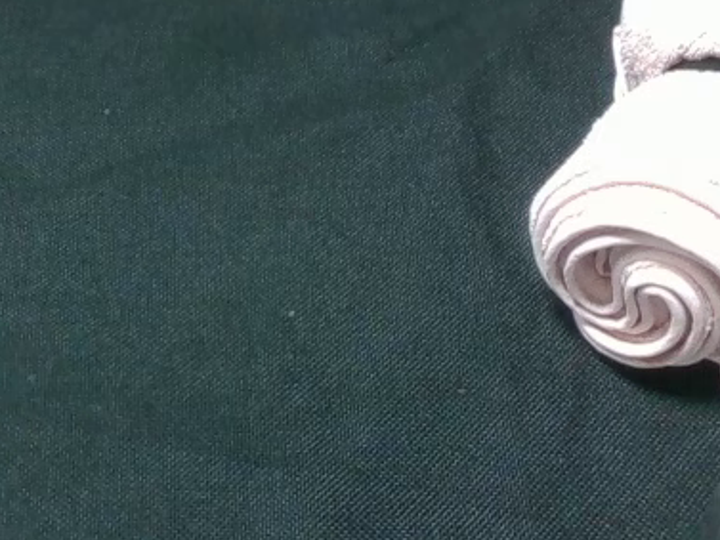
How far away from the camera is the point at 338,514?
39.0cm

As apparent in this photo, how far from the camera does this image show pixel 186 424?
0.41 metres

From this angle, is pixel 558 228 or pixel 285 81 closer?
pixel 558 228

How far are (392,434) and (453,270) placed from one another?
2.97 inches

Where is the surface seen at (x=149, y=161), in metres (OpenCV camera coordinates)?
(-0.087, -0.045, 0.476)

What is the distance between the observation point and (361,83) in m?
0.51

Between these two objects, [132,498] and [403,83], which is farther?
[403,83]

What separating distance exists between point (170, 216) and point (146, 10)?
0.12 m

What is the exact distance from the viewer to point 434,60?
20.28 inches

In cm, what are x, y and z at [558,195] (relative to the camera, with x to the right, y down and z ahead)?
(6.8, -2.5, 40.1)

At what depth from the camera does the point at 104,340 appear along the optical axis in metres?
0.42

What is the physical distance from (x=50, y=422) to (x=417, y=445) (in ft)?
0.43

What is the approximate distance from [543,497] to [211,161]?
19.1 centimetres

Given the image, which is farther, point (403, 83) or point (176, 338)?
point (403, 83)

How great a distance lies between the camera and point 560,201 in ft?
1.31

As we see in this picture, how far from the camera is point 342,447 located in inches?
15.90

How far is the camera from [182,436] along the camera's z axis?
1.326ft
